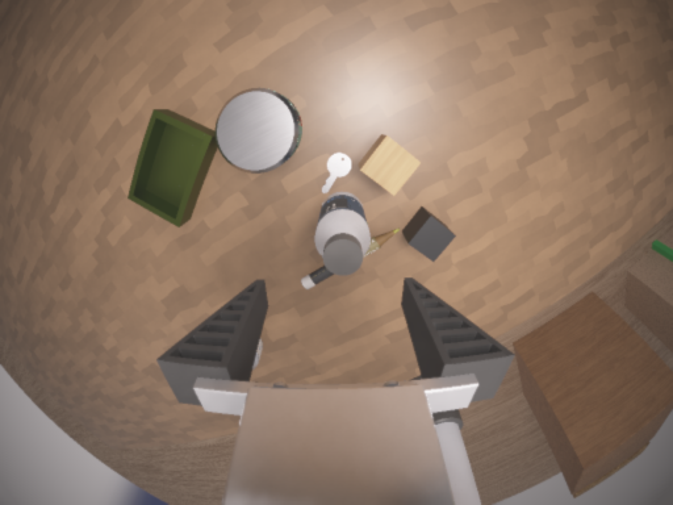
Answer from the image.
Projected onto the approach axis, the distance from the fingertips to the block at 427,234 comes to 5.7 in.
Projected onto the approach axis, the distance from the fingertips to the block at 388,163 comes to 5.7 in.
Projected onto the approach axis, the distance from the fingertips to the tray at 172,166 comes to 7.4 in.
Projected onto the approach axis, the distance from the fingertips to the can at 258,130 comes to 6.0 in.
